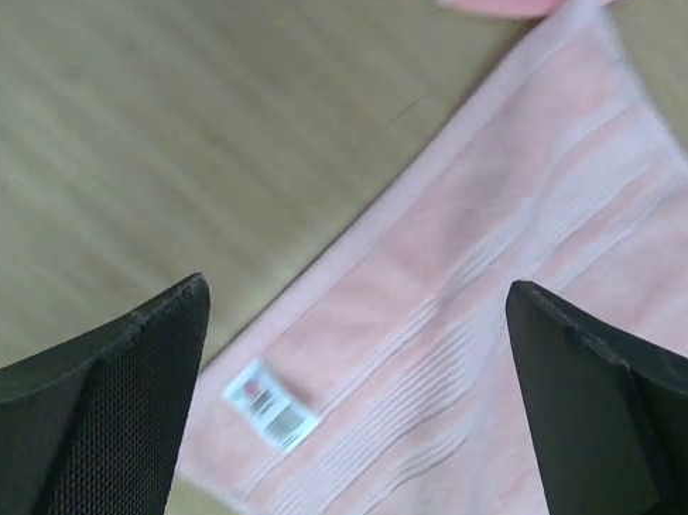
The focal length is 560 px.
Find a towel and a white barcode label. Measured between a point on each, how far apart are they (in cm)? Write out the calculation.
Towel: at (554, 184), depth: about 31.9 cm
White barcode label: at (279, 416), depth: about 31.4 cm
Offset in the image plane: about 20.6 cm
Depth offset = 31.9 - 31.4 = 0.5 cm
Total distance = sqrt(offset in the image plane^2 + depth offset^2) = sqrt(20.6^2 + 0.5^2) = 20.6 cm
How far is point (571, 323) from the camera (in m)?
0.108
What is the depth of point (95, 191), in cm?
27.6
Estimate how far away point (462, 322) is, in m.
0.324
